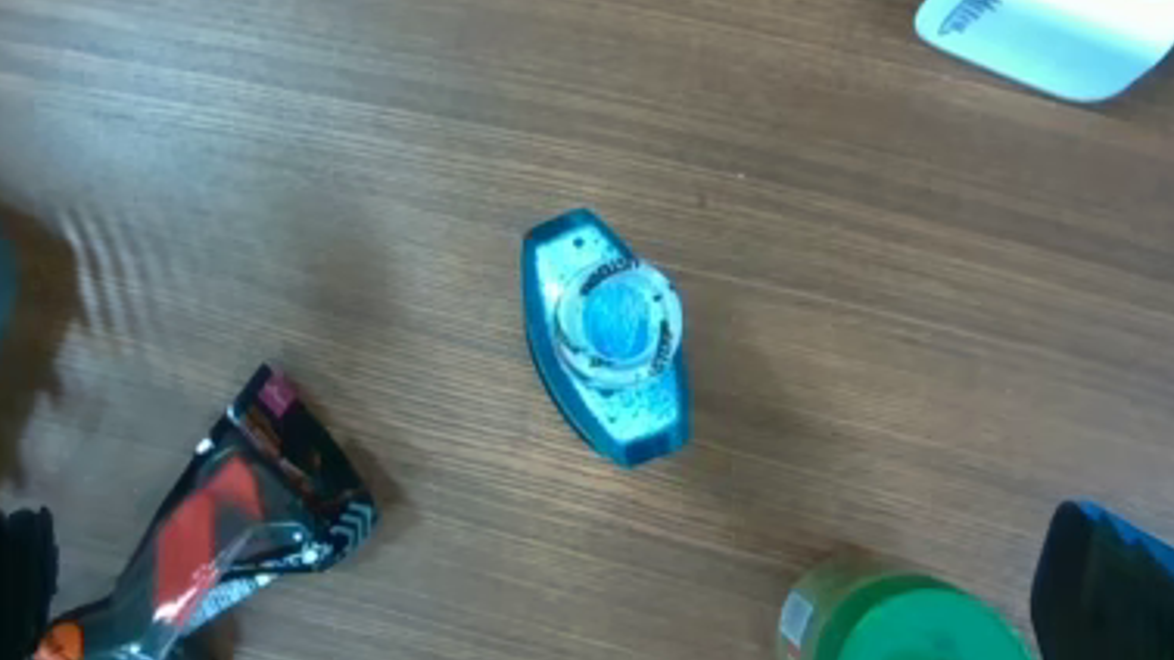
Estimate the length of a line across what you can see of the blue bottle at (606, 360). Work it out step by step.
True span ≈ 7.2 cm
Endpoints: (595, 215), (614, 463)
Apparent span = √((614 − 595)² + (463 − 215)²) = 249 px
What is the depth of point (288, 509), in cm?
39.2
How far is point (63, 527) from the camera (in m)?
0.407
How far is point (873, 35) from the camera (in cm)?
44.5
